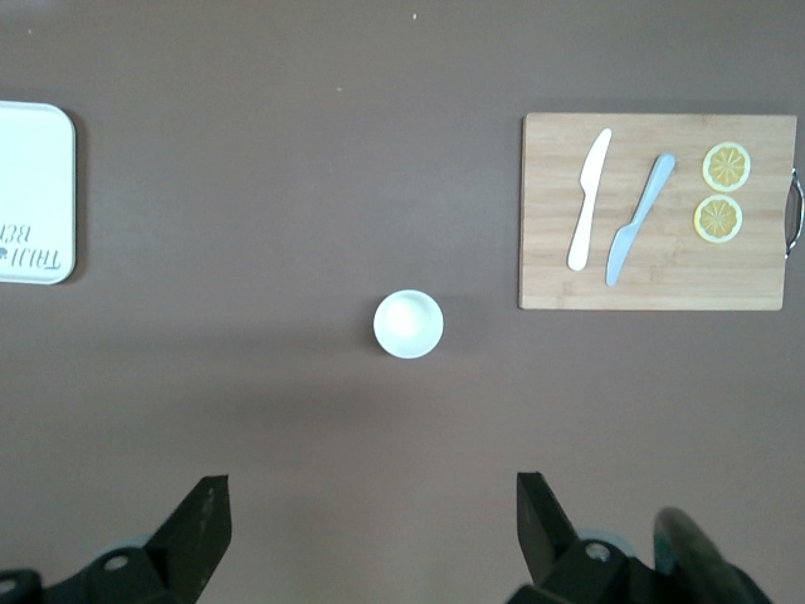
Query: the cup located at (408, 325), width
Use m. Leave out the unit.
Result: 0.084
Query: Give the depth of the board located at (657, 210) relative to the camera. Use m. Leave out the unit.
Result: 0.599
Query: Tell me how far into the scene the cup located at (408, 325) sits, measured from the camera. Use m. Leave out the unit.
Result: 0.600
